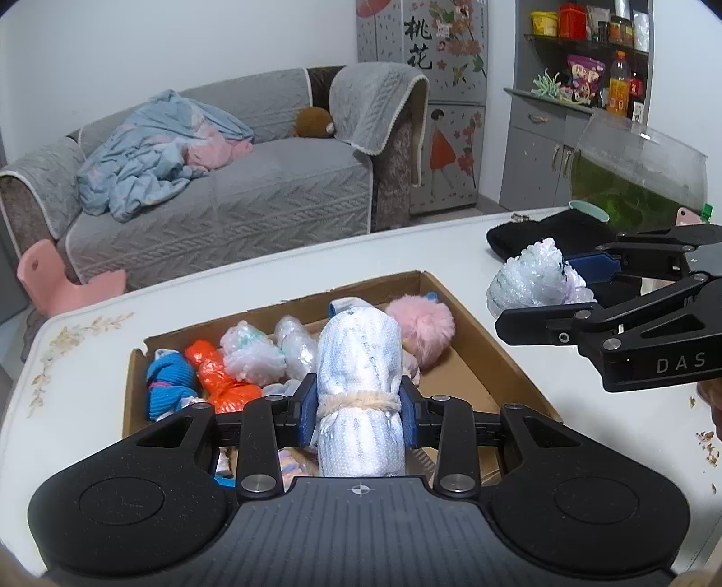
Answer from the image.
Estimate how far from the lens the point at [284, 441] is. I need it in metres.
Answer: Roughly 0.103 m from the viewpoint.
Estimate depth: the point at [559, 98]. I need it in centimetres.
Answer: About 98.9 cm.
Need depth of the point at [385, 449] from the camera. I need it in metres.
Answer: It's roughly 0.113 m from the lens.
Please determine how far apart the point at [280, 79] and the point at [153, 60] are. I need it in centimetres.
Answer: My estimate is 65.7 cm.
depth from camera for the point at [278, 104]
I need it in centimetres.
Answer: Close to 135.3 cm.
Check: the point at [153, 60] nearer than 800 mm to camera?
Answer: no
